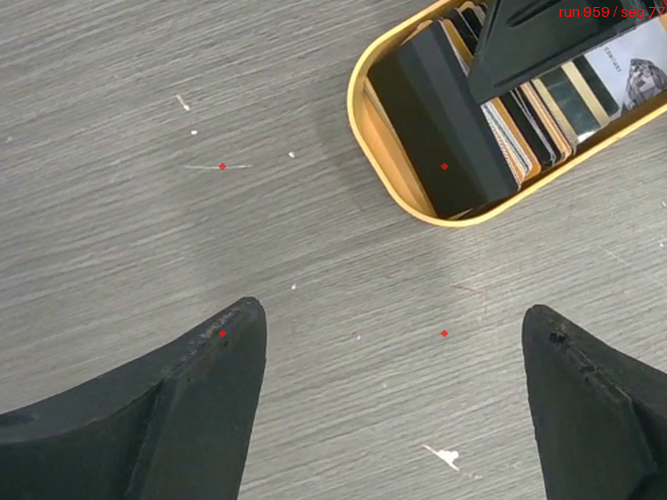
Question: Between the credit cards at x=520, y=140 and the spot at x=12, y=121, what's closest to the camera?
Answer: The credit cards at x=520, y=140.

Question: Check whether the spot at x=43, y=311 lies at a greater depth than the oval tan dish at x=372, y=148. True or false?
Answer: True.

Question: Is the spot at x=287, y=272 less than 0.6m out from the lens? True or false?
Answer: True.

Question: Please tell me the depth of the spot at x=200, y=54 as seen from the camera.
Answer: About 0.331m.

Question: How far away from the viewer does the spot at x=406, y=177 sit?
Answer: About 0.292m.

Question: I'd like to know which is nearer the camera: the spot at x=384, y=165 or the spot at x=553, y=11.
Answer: The spot at x=553, y=11.

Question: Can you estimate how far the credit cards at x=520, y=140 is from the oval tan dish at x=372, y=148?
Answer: About 0.074m.

